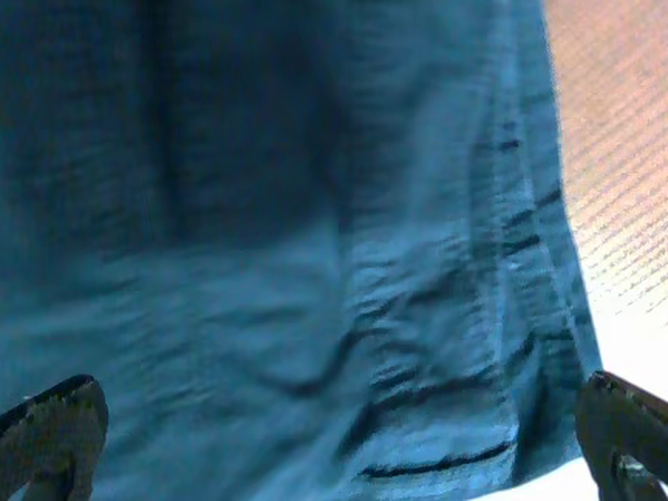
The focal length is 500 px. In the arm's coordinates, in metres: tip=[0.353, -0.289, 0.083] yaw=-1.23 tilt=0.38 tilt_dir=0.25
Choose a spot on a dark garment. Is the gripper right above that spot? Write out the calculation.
Dark garment: at (203, 175)
Where the gripper would land: (330, 301)
Error right in the image ≈ -0.043 m
Error up in the image ≈ 0.044 m
Image right, in the arm's axes = (cos(yaw), sin(yaw)) = (cos(-1.23), sin(-1.23)) = (0.334, -0.942)
Image up, in the arm's axes = (-sin(yaw), cos(yaw)) = (0.942, 0.334)
Move = error right × image right + error up × image up = -0.043 × (0.334, -0.942) + 0.044 × (0.942, 0.334) = (0.027, 0.055) m
Target = tip + move = (0.353, -0.289) + (0.027, 0.055) = (0.380, -0.234) m
Length of the move = √(0.027² + 0.055²) = 0.061 m
Lined up (within 0.02 m)? 0.061 ≥ 0.02, so no
